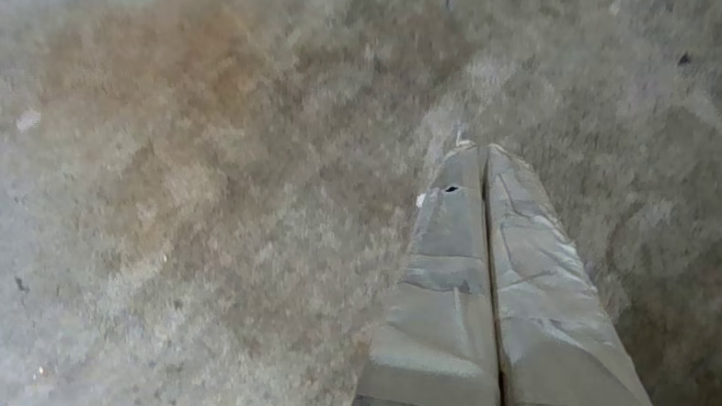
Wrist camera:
The z-distance from the camera to pixel (x=676, y=249) is 56 cm.
From the viewpoint of this photo, pixel (x=10, y=121) is 66 cm away.
Pixel (x=287, y=377) is at a depth of 60 cm.
The camera sees pixel (x=239, y=97) at a depth of 63 cm.
distance from pixel (x=141, y=145) to pixel (x=10, y=121) is roughly 14 cm
Measured from the camera, pixel (x=148, y=177) is 64 cm away.
Pixel (x=243, y=235) is at a depth of 62 cm.
